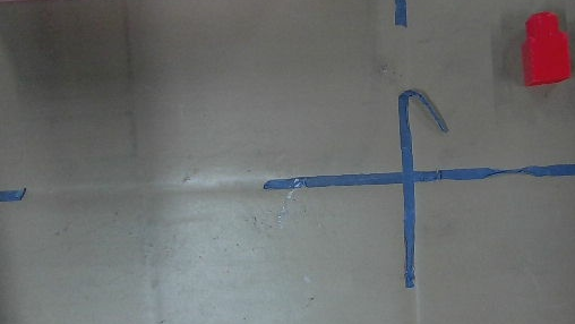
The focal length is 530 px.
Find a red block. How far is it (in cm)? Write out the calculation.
Location: (547, 54)
Opposite edges: (542, 13), (548, 83)
Size in pixels = sqrt((548 - 542)^2 + (83 - 13)^2) = 70 px
True size: about 5.9 cm
Depth = focal length * true size / size in pixels = 530 * 5.9 / 70 = 44.7 cm
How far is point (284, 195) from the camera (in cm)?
49.1
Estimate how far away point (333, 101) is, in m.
0.480
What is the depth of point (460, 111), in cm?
47.3
